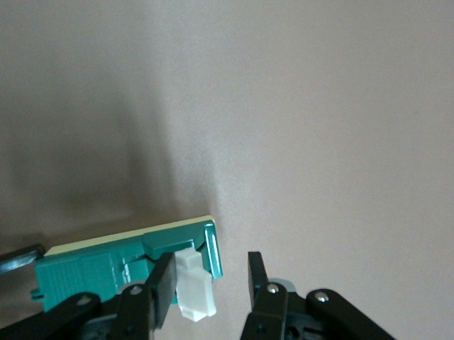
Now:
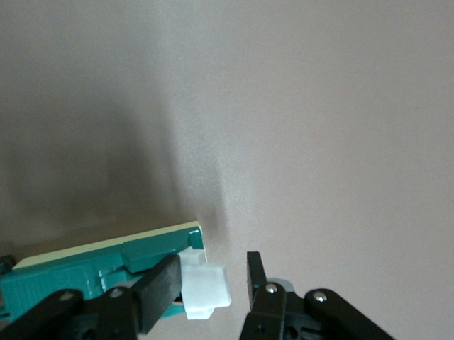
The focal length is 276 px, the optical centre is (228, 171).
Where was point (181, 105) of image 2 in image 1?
[196, 108]
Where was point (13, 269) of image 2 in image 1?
[45, 256]
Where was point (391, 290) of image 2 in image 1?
[390, 283]
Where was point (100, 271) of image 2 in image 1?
[123, 259]
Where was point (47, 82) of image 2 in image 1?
[75, 85]
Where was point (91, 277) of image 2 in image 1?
[115, 264]
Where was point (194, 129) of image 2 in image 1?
[208, 130]
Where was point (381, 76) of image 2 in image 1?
[383, 82]
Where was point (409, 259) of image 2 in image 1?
[407, 255]
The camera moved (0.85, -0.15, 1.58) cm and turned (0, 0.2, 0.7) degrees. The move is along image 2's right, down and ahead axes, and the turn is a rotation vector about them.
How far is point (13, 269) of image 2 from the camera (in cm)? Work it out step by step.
Match in image 1: (45, 256)
Lens distortion: small
Without the rotation = (45, 256) rotated by (0, -0.2, -0.7) degrees = (45, 258)
Disparity in x = 45 - 13 = 32 px
Pixels from centre = 45 - 228 = -183 px
Depth = (focal length * move right - pixels from centre * move ahead) / disparity = (276 * 0.85 - (-183) * 1.58) / 32 = (234.6 - (-289.14)) / 32 = 523.74 / 32 = 16.4 cm
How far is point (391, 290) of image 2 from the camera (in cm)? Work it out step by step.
Match in image 1: (390, 283)
Lens distortion: small
Without the rotation = (390, 283) rotated by (0, -0.2, -0.7) degrees = (390, 281)
Disparity in y = 281 - 290 = -9 px, too small to triangulate
Estimated depth ≈ 25.5 cm
